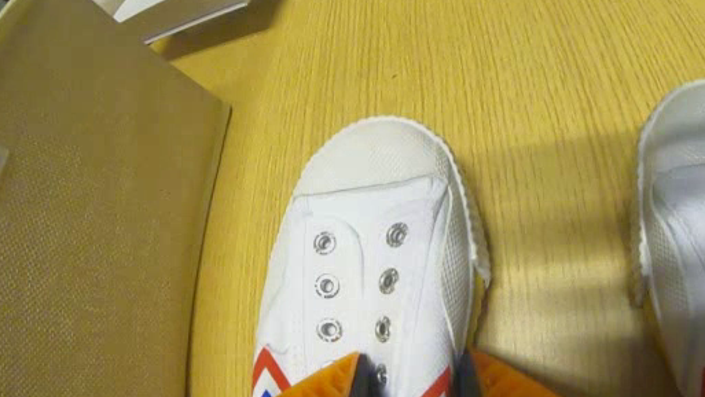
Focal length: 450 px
**Question:** I need to know which of point (517,360) and the pale wood-grain table at (568,43) is farther from the camera.
**Answer:** pale wood-grain table at (568,43)

**Question:** I need to know which of point (408,81) and the storage box at (58,264) is farther from the camera.
**Answer:** point (408,81)

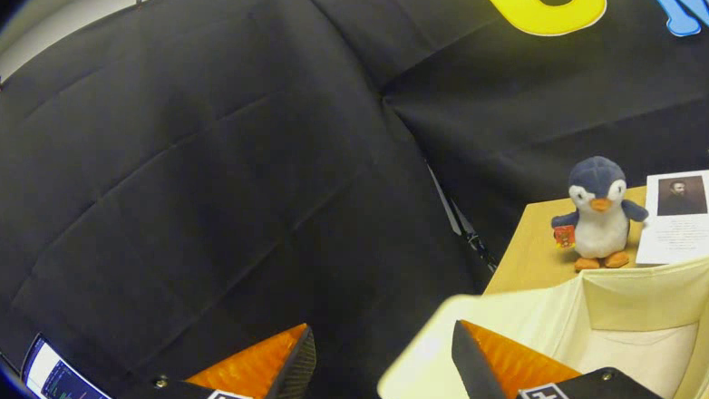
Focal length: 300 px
**Question:** I need to know which of point (288,128) and the box at (607,309) is farther from the camera.
**Answer:** point (288,128)

**Question:** I need to know which of the table at (526,259) and the penguin toy at (598,214) is farther from the camera.
**Answer:** table

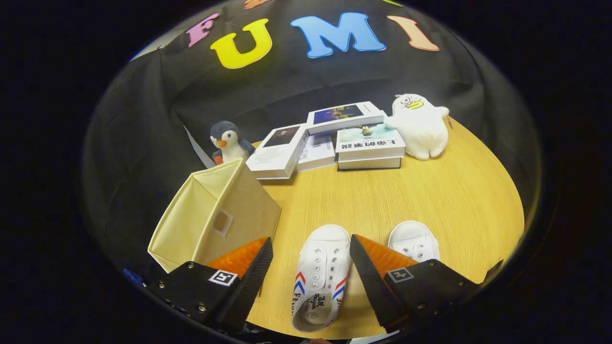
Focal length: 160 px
**Question:** I need to know which of the plush penguin at (228,141) and the round wooden table at (444,200) is farther from the camera.
**Answer:** plush penguin

**Question:** I need to know which of the white plush duck at (420,125) and the cream fabric storage box at (217,218) is farther from the camera.
**Answer:** white plush duck

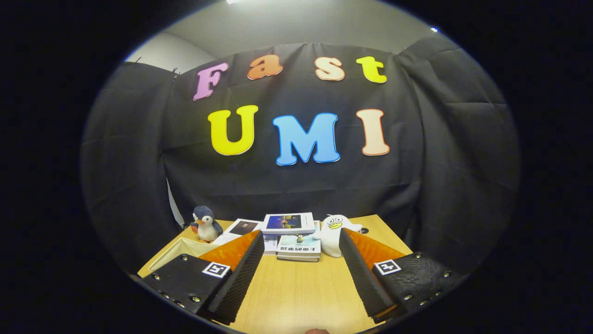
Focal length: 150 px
**Question:** I need to know which of point (394,209) and the white duck plush at (334,233) is farther from the camera.
**Answer:** point (394,209)

**Question:** I need to know which of the penguin plush at (205,224) and point (184,98) is farther from the camera.
**Answer:** point (184,98)

